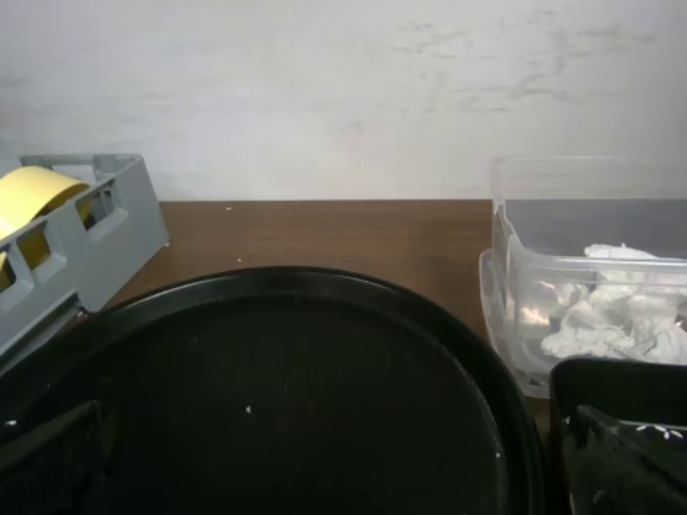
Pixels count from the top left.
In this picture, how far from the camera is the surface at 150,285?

Roughly 0.470m.

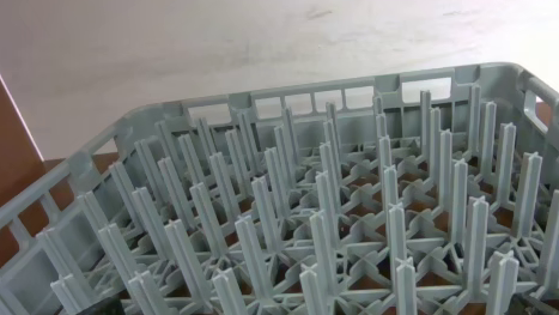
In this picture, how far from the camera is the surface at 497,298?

Roughly 0.202m.

